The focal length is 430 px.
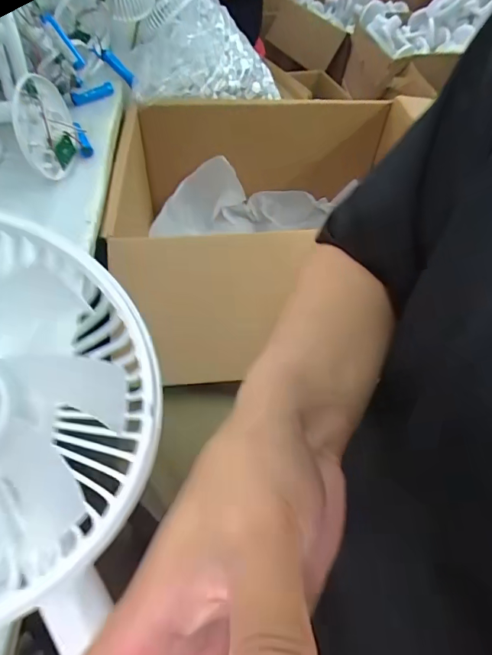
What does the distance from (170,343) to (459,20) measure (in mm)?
1633

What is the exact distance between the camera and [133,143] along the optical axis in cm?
80.8

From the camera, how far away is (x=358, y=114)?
795 millimetres

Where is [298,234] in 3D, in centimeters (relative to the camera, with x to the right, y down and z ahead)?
(6.1, -10.9, 50.4)

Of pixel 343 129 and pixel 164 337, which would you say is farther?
pixel 343 129

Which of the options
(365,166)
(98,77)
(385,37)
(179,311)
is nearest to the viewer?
(179,311)

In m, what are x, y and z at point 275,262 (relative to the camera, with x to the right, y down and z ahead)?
(0.034, -0.074, 0.494)

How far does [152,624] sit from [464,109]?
24.9 cm

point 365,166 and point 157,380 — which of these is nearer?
point 157,380

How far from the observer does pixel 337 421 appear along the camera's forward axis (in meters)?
0.202

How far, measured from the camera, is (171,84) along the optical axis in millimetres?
743

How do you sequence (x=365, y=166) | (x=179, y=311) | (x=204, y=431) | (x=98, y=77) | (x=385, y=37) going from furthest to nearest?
(x=385, y=37) → (x=365, y=166) → (x=98, y=77) → (x=179, y=311) → (x=204, y=431)

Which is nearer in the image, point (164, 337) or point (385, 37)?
point (164, 337)

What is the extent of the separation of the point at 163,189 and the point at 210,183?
0.470ft

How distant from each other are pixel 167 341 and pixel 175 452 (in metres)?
0.152

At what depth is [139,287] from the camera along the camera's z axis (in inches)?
20.08

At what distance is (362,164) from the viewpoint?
86.1 centimetres

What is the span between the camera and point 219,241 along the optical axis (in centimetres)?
49.8

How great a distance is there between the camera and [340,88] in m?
1.556

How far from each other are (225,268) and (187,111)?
0.406 metres

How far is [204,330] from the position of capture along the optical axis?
0.539m

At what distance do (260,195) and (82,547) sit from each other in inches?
32.92

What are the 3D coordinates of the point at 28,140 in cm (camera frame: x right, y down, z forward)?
(-24.5, -21.0, 48.5)
